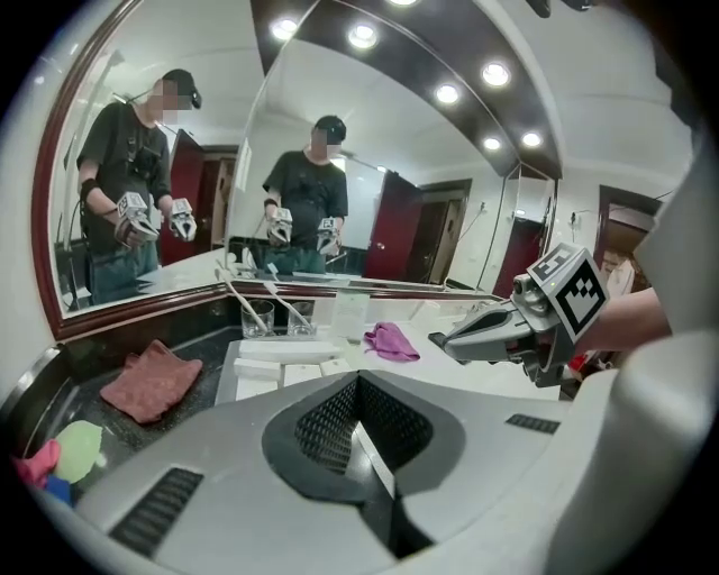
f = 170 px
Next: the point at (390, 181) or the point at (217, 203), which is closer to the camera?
point at (390, 181)
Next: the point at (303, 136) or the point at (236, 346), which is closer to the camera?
point at (236, 346)
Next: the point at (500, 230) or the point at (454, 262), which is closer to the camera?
point at (500, 230)
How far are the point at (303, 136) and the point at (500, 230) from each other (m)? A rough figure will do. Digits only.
2.3
